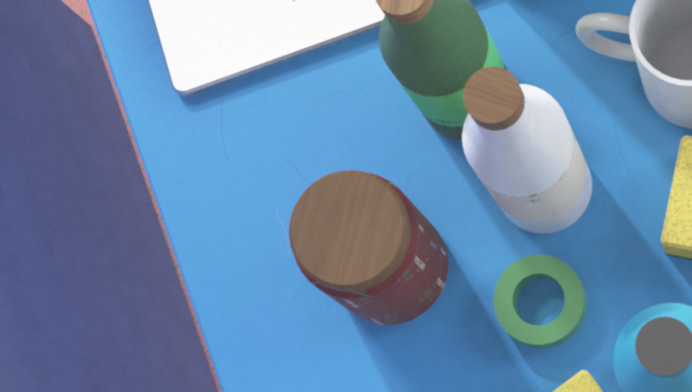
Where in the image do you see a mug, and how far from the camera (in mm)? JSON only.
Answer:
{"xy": [658, 45], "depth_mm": 1268}

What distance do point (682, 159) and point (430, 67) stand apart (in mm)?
179

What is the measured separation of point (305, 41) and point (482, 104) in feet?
0.928

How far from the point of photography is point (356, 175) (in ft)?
3.793

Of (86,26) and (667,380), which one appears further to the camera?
(86,26)

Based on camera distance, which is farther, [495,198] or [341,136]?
[341,136]

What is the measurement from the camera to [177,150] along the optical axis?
1325 mm

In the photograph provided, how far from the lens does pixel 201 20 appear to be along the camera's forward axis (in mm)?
1327

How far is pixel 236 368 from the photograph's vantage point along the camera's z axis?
128.8 cm

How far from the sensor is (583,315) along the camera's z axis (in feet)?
4.063

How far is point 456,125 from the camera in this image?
1.243 m

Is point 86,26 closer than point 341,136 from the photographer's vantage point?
No

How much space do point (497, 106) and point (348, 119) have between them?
27.0cm

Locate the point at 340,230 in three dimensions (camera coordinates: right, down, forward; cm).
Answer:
(-0.3, 2.0, 115.2)

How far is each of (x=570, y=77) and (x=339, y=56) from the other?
150mm

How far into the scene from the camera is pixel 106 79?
204.3 cm

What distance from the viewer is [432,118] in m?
1.239

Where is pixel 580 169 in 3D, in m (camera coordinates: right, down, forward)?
(0.138, -0.016, 1.196)
